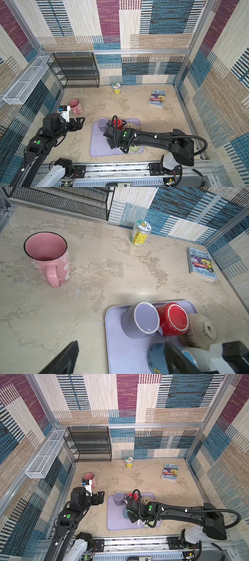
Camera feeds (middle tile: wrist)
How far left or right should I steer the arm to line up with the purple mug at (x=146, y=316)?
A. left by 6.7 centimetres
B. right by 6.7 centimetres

B. right by 6.7 centimetres

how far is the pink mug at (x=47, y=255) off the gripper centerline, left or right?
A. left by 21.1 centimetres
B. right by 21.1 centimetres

A. left by 21.1 centimetres

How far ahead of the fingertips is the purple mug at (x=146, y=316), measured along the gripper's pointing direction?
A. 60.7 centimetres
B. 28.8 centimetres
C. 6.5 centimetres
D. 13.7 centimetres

D. 13.7 centimetres

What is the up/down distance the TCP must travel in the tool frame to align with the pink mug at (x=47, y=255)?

Up by 0.5 centimetres

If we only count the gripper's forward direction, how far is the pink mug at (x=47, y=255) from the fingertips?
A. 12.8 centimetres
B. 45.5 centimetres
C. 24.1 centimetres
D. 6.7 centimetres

C. 24.1 centimetres

